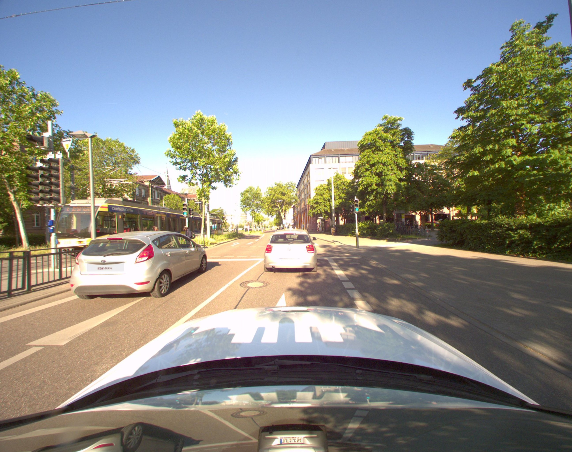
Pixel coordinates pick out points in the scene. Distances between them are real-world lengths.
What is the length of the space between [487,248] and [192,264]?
1248cm

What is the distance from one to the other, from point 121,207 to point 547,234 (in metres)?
20.6

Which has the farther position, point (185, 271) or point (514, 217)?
point (514, 217)

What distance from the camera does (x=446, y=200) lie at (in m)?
27.6

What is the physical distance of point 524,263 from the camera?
22.5 feet

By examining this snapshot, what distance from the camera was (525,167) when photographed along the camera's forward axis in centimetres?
922

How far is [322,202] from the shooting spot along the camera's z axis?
3561cm

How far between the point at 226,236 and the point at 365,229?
19092 millimetres

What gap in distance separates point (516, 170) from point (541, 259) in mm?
4355

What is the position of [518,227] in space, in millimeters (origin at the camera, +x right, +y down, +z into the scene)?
(9271, 108, 8697)

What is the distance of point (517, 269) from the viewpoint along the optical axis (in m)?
6.34

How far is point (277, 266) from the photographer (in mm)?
6484

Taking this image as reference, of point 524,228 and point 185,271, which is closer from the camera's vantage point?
point 185,271

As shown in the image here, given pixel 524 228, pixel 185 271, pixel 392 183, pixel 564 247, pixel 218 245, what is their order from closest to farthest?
1. pixel 185 271
2. pixel 564 247
3. pixel 524 228
4. pixel 218 245
5. pixel 392 183

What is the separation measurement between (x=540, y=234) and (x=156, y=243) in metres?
12.9

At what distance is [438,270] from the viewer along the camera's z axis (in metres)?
6.72

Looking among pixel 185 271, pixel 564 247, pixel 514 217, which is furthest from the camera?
pixel 514 217

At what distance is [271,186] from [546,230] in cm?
7193

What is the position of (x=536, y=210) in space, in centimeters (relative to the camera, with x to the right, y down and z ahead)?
(1116, -64, 969)

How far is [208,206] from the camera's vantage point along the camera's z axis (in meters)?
22.0

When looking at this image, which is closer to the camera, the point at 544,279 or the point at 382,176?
the point at 544,279

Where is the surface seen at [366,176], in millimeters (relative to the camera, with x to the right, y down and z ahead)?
(7361, -4559, 20498)

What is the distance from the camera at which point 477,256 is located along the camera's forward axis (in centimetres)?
866
